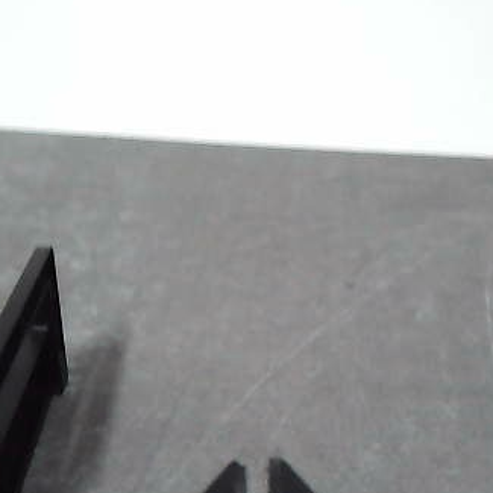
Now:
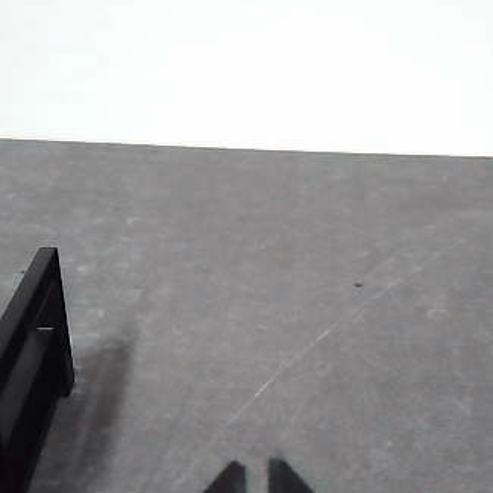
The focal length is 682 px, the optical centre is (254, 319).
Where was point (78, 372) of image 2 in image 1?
[71, 370]
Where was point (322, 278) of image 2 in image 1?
[314, 278]
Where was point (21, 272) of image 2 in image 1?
[17, 269]
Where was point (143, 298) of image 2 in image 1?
[136, 295]
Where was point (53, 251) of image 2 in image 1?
[49, 250]
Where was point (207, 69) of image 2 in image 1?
[202, 63]
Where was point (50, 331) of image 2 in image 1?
[45, 330]
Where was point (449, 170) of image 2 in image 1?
[442, 170]
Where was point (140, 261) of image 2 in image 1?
[134, 258]
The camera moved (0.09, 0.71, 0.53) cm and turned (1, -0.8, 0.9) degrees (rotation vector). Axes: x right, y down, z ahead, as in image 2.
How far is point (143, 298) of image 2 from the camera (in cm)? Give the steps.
In image 1: (136, 295)
Lens distortion: small
Without the rotation = (136, 295) rotated by (-1, 0.8, -0.9) degrees = (146, 309)
Parallax in y = 309 − 298 = 11 px
Pixels from centre = 309 − 319 = -10 px
Depth = (focal length × move down − pixels from centre × move ahead) ÷ parallax = (682 × 0.71 − (-10) × 0.53) ÷ 11 = (484.22 − (-5.3)) ÷ 11 = 489.52 ÷ 11 = 44.5 cm
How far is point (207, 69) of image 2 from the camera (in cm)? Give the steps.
In image 1: (202, 63)
Lens distortion: small
Without the rotation = (202, 63) rotated by (-1, 0.8, -0.9) degrees = (208, 78)
Parallax in y = 78 − 69 = 9 px, too small to triangulate
Depth by eye ≈ 66.2 cm
